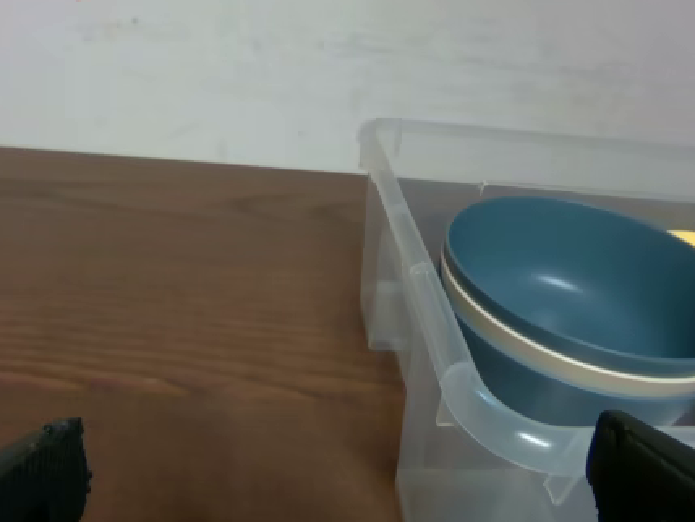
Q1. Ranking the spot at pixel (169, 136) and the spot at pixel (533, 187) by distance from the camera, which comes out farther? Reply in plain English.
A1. The spot at pixel (169, 136) is deeper.

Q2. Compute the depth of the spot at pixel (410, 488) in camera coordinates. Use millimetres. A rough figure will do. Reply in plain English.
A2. Somewhere near 264 mm.

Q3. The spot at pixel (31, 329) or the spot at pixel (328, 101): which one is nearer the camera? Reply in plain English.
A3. The spot at pixel (31, 329) is nearer the lens.

